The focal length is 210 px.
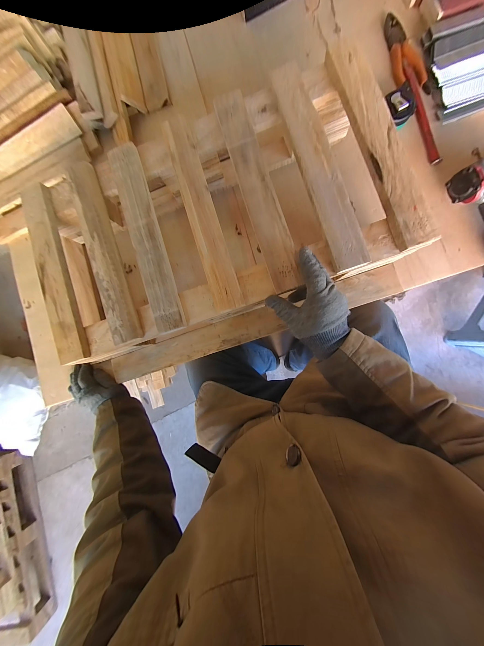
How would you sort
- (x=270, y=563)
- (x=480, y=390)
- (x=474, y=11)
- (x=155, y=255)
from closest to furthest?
(x=270, y=563)
(x=155, y=255)
(x=474, y=11)
(x=480, y=390)

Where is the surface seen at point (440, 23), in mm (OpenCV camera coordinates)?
(383, -577, 398)

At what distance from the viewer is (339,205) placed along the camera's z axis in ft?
1.043

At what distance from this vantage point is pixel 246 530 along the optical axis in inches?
6.63

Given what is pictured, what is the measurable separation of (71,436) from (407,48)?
1.925m

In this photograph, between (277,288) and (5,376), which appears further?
(5,376)

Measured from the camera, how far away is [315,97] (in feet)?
1.134

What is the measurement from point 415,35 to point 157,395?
1.339 meters

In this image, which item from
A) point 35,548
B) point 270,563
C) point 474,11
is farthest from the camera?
point 35,548

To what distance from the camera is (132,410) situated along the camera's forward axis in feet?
1.488

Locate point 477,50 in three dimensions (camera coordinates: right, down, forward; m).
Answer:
(0.451, -0.520, 0.395)

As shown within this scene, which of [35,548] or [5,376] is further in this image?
[35,548]

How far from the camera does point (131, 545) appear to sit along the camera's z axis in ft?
0.819

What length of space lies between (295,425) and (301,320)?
142mm

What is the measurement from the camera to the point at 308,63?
46.6 cm

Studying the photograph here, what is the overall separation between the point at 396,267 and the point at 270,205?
0.287 m

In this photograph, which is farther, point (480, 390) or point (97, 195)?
point (480, 390)

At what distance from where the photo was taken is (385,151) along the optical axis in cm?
31.0

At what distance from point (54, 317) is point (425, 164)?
77.7 centimetres

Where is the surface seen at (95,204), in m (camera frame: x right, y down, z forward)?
(-0.265, -0.215, 0.375)

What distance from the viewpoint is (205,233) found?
0.342 metres

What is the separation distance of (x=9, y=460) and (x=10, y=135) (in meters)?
1.484

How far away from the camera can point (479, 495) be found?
15.7 cm
